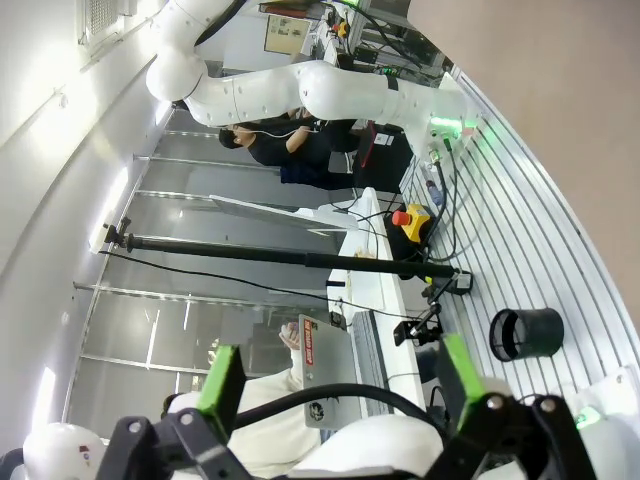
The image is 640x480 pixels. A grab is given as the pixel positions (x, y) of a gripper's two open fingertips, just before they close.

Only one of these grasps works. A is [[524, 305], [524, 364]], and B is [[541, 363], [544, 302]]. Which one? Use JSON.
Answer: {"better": "A", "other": "slips"}

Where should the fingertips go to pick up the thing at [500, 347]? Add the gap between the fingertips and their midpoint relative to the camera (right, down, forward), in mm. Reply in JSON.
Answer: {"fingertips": [[520, 363], [522, 305]], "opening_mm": 90, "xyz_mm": [309, 132, 481]}

